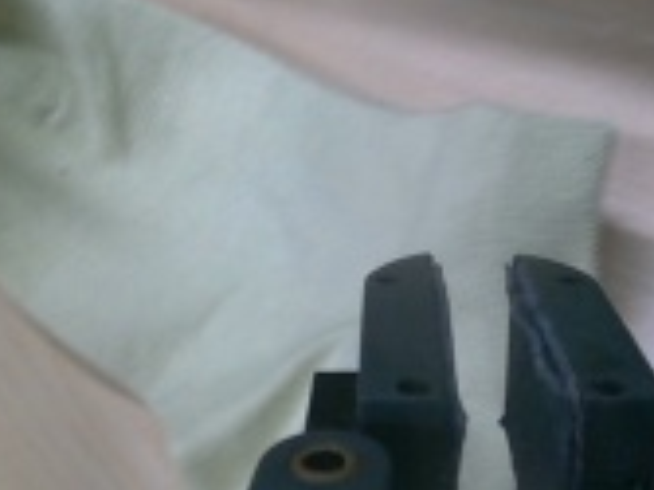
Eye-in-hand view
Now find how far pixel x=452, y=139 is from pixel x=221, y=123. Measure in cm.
6.2
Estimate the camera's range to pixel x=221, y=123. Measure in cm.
20.4
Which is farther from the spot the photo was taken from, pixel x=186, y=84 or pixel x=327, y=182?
pixel x=186, y=84
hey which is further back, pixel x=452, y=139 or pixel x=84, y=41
pixel x=84, y=41
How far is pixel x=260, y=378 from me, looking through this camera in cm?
16.5
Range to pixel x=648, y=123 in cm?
15.5
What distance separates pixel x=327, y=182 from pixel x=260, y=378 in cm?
4.4
